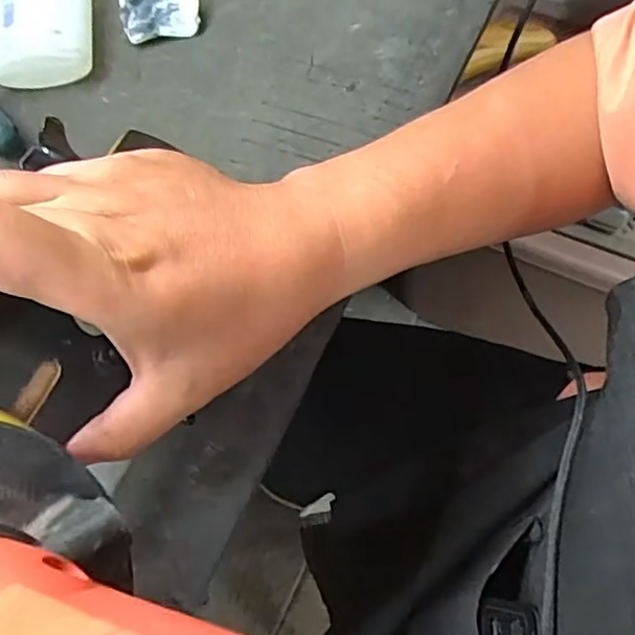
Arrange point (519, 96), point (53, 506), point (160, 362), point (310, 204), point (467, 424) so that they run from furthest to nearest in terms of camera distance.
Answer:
1. point (467, 424)
2. point (519, 96)
3. point (310, 204)
4. point (160, 362)
5. point (53, 506)

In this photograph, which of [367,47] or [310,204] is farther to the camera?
[367,47]

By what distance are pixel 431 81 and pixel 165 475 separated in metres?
0.283

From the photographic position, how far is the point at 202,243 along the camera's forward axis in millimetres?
239

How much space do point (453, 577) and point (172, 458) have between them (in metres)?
0.227

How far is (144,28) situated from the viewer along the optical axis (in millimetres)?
422

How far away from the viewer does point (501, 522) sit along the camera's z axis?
0.417m

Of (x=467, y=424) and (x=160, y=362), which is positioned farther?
(x=467, y=424)

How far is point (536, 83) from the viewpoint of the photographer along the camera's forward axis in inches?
13.70

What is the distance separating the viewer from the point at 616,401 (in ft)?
0.754

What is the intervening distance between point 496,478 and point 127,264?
31.0 cm

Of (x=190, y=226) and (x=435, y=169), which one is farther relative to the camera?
(x=435, y=169)

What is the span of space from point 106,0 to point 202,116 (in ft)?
0.432

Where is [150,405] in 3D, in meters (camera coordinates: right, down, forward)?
(-0.065, 0.034, 0.250)

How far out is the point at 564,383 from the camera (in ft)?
1.521

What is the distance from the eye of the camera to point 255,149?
381mm

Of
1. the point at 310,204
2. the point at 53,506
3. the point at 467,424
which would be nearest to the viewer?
the point at 53,506

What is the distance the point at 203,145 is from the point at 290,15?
123 mm

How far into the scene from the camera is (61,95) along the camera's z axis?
0.411 metres

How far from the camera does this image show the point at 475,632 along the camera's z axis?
34.3 centimetres

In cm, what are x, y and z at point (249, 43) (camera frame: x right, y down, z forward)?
(-4.4, -17.9, 41.9)

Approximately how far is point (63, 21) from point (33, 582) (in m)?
0.382

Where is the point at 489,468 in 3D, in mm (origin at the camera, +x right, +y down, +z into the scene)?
(121, 106, 448)
